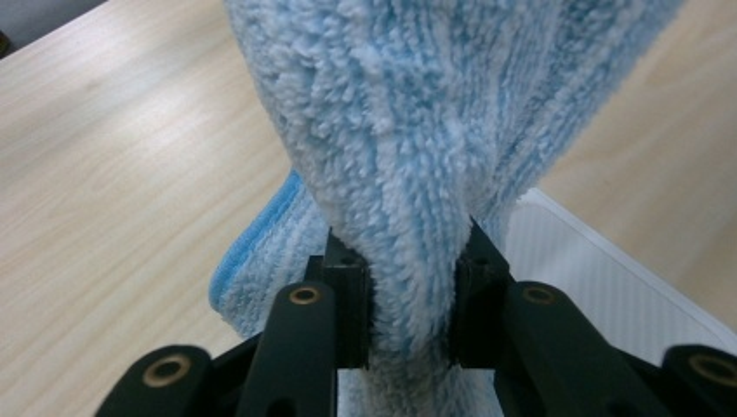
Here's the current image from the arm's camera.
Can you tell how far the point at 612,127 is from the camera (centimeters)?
About 19.7 centimeters
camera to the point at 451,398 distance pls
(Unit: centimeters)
About 8.8 centimeters
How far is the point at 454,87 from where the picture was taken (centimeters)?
About 7.9 centimeters
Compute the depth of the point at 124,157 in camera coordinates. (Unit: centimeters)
About 22.2 centimeters
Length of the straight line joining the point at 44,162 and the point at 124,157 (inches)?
About 2.1 inches
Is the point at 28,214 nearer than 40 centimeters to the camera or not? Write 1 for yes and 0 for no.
1
